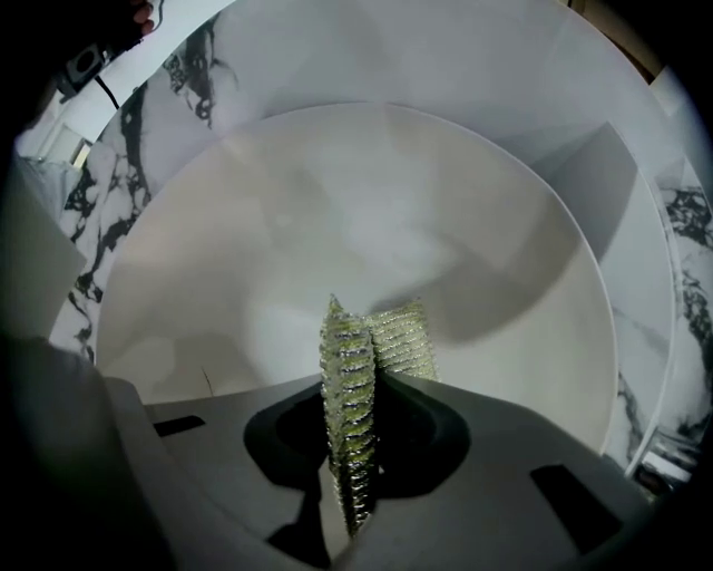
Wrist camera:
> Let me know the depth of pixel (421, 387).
7.4 cm
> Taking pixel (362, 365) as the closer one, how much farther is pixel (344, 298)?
3.4 cm
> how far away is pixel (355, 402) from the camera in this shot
7.4 cm
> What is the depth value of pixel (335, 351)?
8.2 cm
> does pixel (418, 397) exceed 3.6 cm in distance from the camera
yes
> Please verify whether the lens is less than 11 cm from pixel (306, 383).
yes
